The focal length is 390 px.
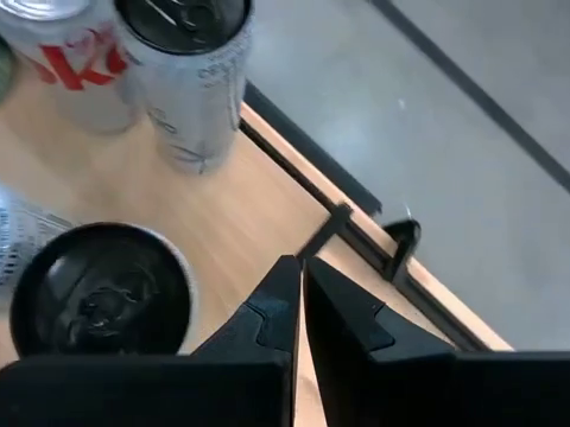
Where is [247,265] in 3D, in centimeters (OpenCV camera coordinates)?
(-2.8, 3.8, 28.5)

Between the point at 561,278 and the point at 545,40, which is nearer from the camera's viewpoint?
the point at 561,278

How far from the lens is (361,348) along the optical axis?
6.1 centimetres

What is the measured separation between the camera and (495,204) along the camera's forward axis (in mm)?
1467

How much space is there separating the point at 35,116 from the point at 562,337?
5.662ft

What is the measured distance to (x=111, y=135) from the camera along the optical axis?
0.281 metres

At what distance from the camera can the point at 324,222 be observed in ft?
0.895

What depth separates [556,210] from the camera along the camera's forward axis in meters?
1.509

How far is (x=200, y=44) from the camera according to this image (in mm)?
145

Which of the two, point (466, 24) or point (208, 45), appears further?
point (466, 24)

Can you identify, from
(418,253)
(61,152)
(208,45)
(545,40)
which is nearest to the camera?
(208,45)

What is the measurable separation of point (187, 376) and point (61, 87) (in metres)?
0.229

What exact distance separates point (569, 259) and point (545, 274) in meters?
0.123

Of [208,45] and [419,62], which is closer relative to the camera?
[208,45]

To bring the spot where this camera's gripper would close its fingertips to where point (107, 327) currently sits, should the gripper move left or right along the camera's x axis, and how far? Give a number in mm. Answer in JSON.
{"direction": "left", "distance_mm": 62}

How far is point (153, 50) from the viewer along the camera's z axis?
0.465 feet

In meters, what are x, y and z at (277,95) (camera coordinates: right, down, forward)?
(-0.029, -0.427, 1.394)

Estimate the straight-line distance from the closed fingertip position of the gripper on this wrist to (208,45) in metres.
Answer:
0.097

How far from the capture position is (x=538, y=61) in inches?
63.91

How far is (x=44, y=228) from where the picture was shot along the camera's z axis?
0.489ft

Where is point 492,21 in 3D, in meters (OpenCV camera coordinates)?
(0.861, -0.798, 1.618)

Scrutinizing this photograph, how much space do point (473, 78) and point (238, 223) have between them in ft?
5.186

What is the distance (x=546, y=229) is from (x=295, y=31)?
121.3 cm

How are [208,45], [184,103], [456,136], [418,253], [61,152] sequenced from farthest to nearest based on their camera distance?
[456,136], [418,253], [61,152], [184,103], [208,45]

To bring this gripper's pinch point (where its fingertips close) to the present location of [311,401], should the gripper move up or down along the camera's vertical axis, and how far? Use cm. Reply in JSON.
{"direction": "down", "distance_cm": 17.8}

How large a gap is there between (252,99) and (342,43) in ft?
2.687

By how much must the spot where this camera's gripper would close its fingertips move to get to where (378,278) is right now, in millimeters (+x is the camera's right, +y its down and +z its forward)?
(99, 56, 336)
